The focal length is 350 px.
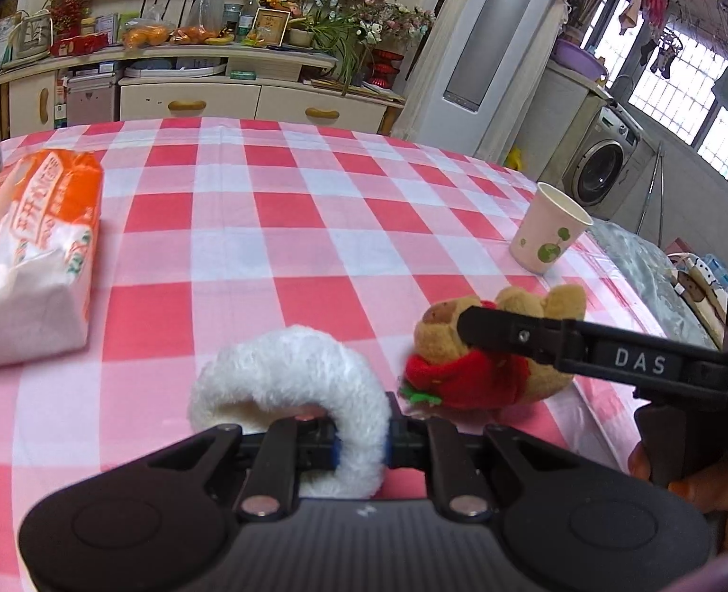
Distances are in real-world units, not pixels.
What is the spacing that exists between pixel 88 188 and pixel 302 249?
160 mm

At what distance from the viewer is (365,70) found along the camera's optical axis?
54.25 inches

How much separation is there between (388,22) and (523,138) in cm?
102.9

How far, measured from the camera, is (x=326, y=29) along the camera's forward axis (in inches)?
45.62

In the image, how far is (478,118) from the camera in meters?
1.344

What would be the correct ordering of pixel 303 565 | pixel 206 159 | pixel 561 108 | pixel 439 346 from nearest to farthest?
pixel 303 565
pixel 439 346
pixel 206 159
pixel 561 108

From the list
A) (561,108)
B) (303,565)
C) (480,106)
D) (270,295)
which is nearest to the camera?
(303,565)

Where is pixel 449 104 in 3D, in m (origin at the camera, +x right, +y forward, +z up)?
(0.361, 1.321, 0.820)

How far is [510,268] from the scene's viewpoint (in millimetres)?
343

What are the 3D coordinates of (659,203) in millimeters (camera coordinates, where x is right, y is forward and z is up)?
(2136, 1834, 720)

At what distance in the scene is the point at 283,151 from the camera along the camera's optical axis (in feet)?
1.240

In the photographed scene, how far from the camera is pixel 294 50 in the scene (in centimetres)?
112.6

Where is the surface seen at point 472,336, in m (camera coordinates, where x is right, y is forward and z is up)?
(0.056, 0.175, -0.020)

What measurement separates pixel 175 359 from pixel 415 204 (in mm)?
293

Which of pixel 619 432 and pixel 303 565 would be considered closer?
pixel 303 565

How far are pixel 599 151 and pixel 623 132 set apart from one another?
0.272m

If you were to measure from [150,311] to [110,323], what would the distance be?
0.026 metres

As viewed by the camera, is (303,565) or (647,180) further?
(647,180)

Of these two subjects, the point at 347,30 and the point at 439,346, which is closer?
the point at 439,346

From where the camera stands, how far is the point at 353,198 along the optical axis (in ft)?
1.116

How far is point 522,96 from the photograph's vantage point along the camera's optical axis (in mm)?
1252

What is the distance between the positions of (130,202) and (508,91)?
60.59 inches

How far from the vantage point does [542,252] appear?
1.094ft
